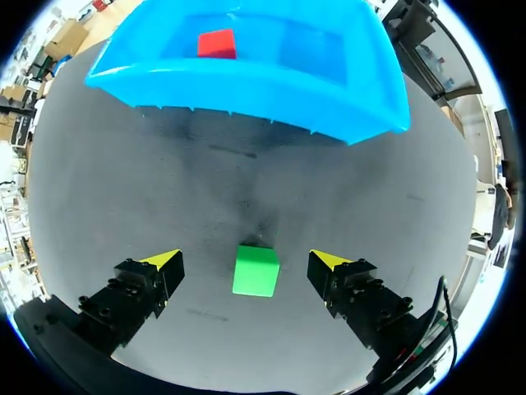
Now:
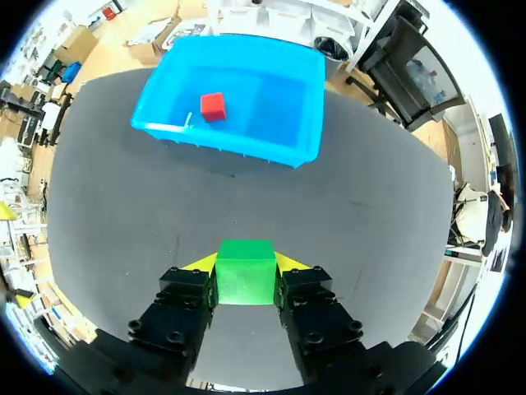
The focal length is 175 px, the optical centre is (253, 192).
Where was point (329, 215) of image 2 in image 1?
[389, 213]
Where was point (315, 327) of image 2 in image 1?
on the gripper
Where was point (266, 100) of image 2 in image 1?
[297, 45]
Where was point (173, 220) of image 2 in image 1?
[154, 232]
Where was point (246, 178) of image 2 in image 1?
[276, 157]
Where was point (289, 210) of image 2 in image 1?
[343, 209]
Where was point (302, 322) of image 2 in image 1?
on the gripper
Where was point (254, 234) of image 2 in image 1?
[289, 250]
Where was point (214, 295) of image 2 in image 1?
on the gripper
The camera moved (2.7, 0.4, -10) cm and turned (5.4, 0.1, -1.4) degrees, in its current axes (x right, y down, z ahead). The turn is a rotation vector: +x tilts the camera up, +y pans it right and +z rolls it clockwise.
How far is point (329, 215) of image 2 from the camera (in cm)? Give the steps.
Same point in image 1: (389, 213)
Lens distortion: too large to triangulate
Depth by eye: about 23.1 cm
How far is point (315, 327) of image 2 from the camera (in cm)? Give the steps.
Same point in image 1: it moves with the camera, so can't triangulate
Depth by eye: about 4.9 cm
